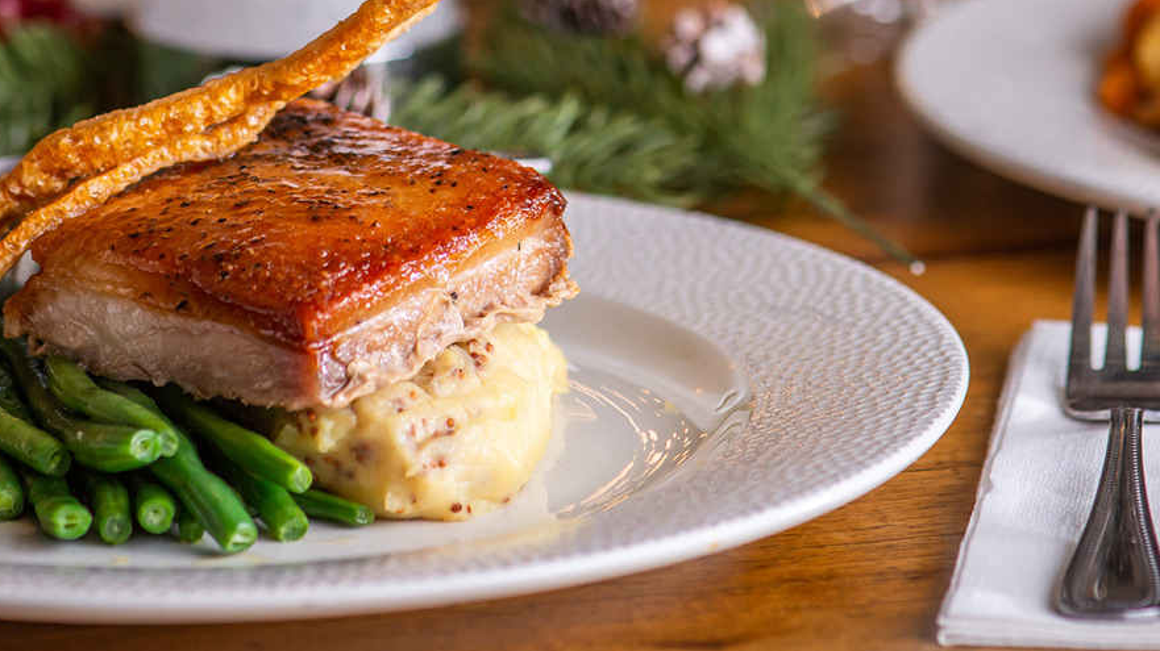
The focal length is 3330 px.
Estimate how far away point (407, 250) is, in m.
0.668
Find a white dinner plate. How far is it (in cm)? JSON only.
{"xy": [618, 491], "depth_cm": 69.1}
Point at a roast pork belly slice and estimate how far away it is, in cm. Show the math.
Location: (299, 263)
Edges: (7, 308), (562, 228)
Size in the image = √((562 - 7)² + (308 - 228)²) = 561 px
Physical size ≈ 11.5 cm
Distance from the camera = focal length · physical size / size in the image = 3330 · 11.5 / 561 = 68.3 cm
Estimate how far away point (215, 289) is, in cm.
66.0
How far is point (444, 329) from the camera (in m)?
0.683
